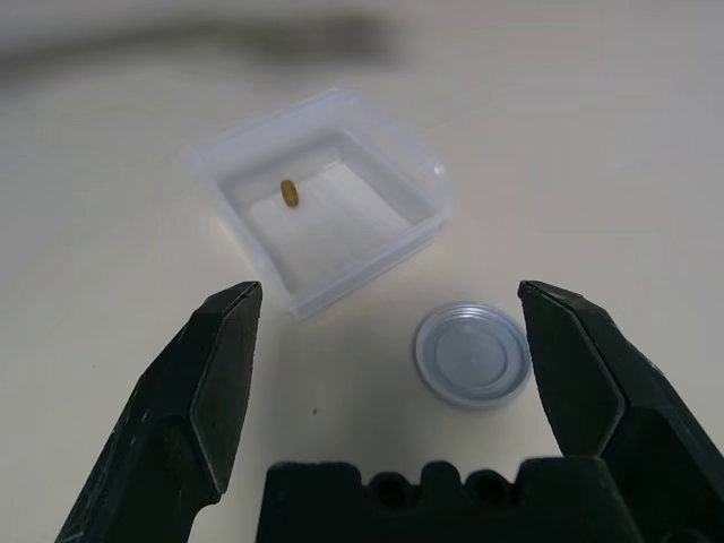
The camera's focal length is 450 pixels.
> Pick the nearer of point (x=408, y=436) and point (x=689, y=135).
Point (x=408, y=436).
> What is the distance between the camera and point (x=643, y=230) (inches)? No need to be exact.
Approx. 9 inches.
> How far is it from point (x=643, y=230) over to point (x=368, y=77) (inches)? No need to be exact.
Approx. 9 inches.
